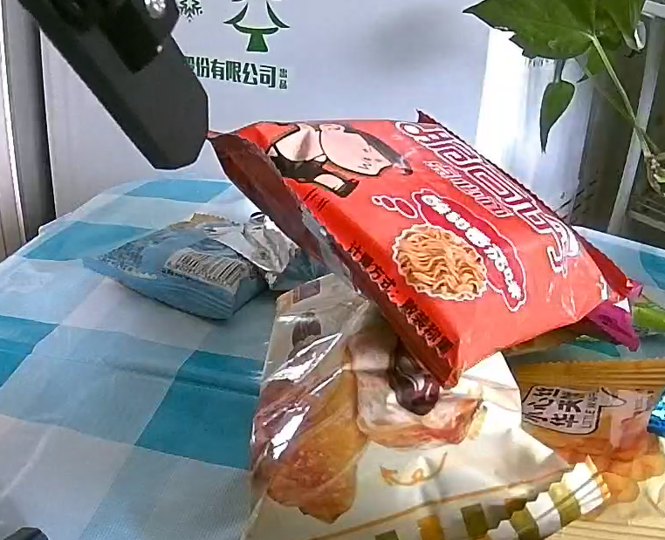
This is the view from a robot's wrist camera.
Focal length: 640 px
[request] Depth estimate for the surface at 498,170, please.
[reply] 0.188 meters.
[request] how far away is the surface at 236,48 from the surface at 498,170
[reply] Estimated: 0.352 meters.
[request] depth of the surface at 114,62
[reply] Around 0.090 meters.
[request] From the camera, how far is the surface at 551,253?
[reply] Estimated at 0.168 meters.
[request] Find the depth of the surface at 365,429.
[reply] The surface at 365,429 sits about 0.126 meters away.
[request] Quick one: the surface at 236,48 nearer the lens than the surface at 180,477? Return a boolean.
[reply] false
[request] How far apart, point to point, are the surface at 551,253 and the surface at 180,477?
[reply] About 0.119 meters apart.
